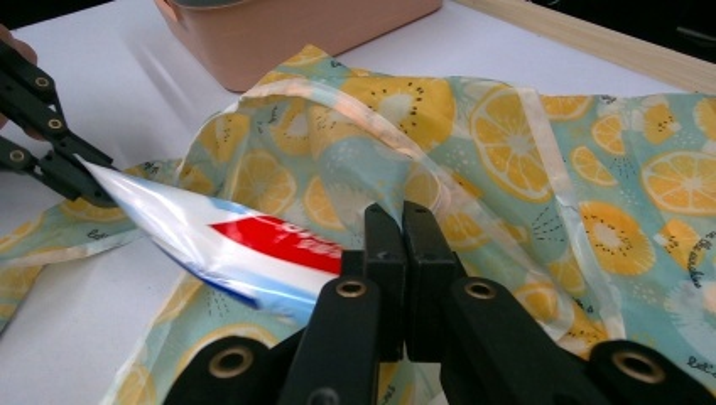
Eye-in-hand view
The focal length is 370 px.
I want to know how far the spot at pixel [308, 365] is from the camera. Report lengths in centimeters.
Roughly 5.3 centimeters.
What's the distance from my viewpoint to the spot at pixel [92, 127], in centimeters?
Roughly 29.4 centimeters.
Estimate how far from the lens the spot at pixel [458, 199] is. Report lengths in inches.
Roughly 6.4 inches.
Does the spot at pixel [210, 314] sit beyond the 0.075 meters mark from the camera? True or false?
True.
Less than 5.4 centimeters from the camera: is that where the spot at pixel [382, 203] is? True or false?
False.
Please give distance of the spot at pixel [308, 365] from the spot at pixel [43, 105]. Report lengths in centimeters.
Roughly 21.7 centimeters.
